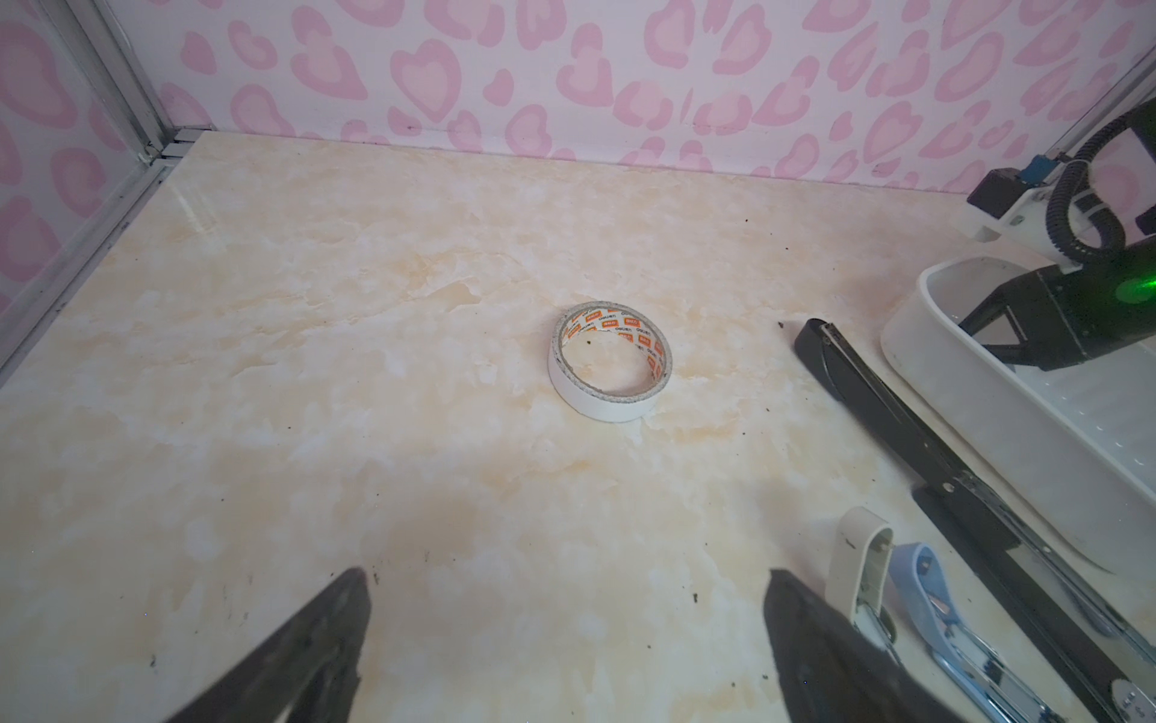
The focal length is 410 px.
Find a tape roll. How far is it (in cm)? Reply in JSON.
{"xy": [612, 317], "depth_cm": 32.9}
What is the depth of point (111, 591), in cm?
19.7
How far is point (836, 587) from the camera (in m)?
0.218
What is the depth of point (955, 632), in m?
0.228
